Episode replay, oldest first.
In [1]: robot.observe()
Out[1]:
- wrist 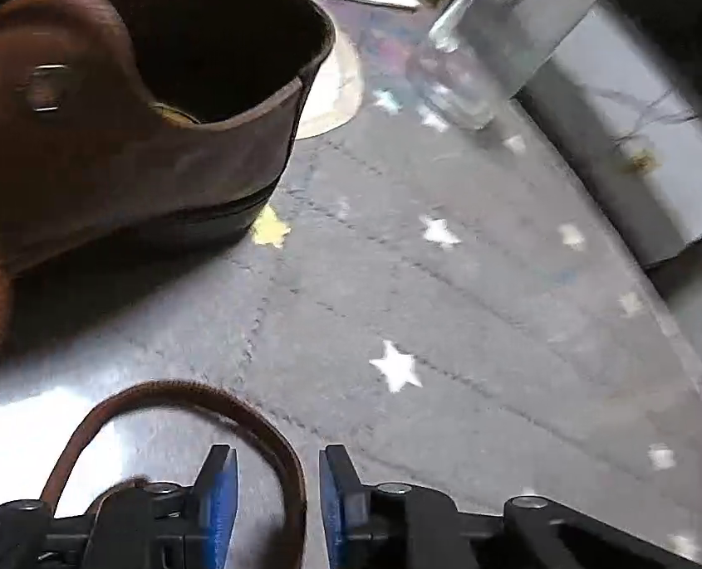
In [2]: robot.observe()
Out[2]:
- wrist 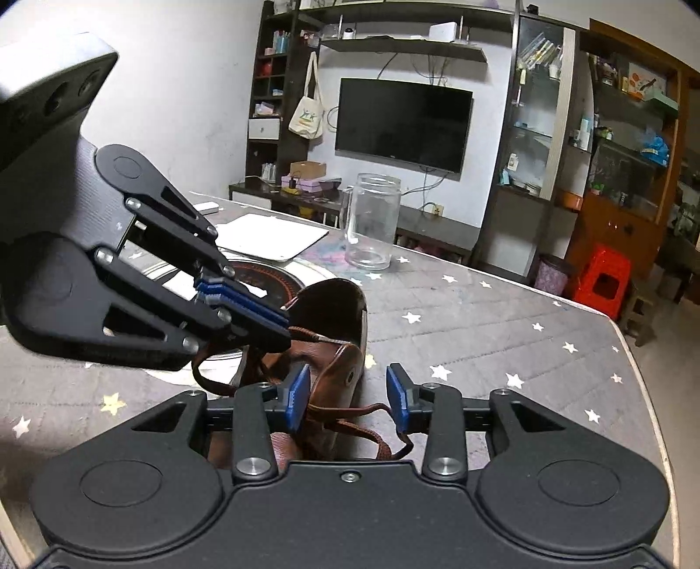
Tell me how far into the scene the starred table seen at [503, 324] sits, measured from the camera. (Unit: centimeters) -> 41.1 cm
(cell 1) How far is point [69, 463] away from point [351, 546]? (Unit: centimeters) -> 9.1 cm
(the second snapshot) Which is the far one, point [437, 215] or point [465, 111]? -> point [437, 215]
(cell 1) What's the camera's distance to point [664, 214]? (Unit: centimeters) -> 199.7 cm
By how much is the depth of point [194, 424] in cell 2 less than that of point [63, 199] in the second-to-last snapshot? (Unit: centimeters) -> 4.7 cm
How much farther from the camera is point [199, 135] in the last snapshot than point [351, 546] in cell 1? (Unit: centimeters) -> 197.2 cm
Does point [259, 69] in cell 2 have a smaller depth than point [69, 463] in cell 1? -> no
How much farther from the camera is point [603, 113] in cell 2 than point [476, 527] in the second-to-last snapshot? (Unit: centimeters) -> 140.4 cm
